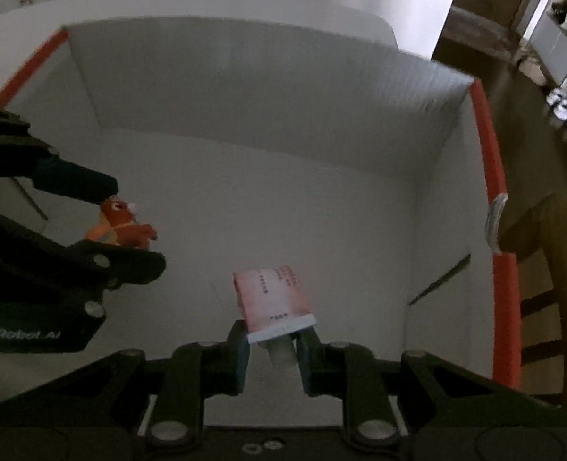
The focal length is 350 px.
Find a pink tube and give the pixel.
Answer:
[275,299]

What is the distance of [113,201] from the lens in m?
0.182

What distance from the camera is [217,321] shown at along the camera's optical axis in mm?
203

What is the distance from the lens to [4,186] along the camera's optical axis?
6.82 inches

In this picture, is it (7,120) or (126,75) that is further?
(126,75)

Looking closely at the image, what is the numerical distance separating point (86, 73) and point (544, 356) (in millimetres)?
503

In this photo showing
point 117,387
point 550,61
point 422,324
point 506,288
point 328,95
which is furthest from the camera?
point 550,61

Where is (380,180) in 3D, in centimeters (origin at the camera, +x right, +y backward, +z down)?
(7.4, -26.2, -3.9)

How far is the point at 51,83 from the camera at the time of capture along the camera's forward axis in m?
0.193

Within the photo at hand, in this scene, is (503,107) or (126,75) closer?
(126,75)

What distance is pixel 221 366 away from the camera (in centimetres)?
9.4

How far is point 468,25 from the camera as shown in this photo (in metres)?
2.010

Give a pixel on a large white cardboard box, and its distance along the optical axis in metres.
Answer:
(244, 81), 0.217 metres

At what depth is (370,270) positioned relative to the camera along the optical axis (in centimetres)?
22.6

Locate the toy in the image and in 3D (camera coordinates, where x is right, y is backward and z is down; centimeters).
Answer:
(122,217), at (-8.7, -17.6, -0.7)

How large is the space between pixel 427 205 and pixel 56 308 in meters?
0.222

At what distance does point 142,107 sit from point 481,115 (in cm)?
23.7

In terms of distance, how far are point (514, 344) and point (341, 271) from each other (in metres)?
0.134

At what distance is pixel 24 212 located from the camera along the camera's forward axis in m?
0.199

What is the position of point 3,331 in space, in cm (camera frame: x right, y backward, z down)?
(-7.4, -6.8, 2.6)
